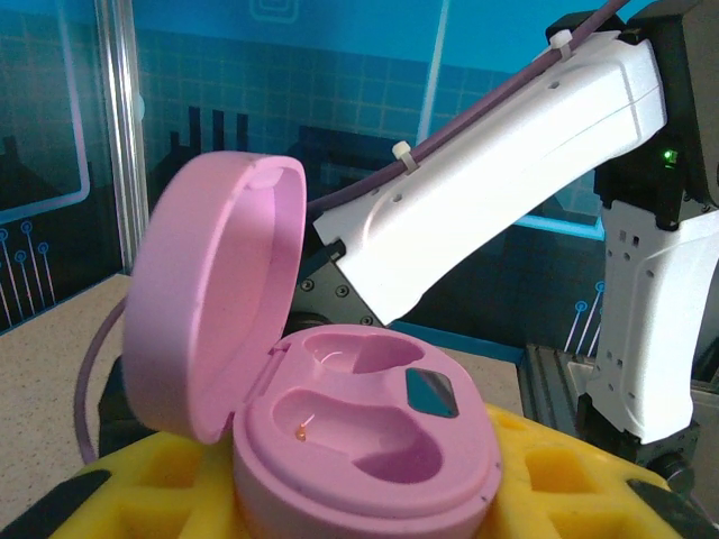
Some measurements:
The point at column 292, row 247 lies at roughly 108 millimetres from the camera.
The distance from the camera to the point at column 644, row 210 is 270 millimetres.
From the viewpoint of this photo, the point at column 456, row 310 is 733 millimetres away.
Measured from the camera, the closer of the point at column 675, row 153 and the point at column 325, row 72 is the point at column 675, row 153.
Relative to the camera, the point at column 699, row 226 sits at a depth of 256 millimetres.
